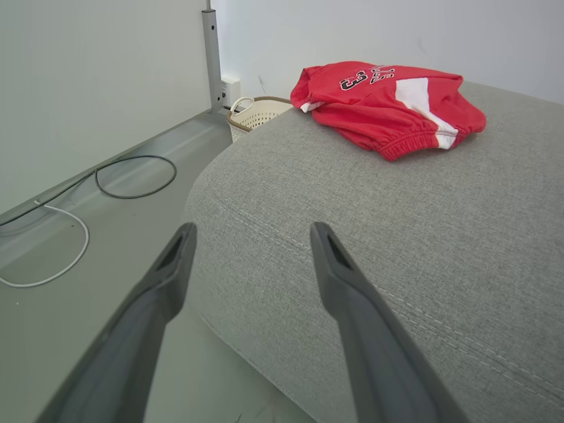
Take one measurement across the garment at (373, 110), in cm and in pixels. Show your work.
Physical span ~ 20.0 cm
Endpoints: (292, 103), (485, 121)
Span in pixels = sqrt((485 - 292)**2 + (121 - 103)**2) = 194 px
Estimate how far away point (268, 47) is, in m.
0.807
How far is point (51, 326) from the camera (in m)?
0.483
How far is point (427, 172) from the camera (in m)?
0.244
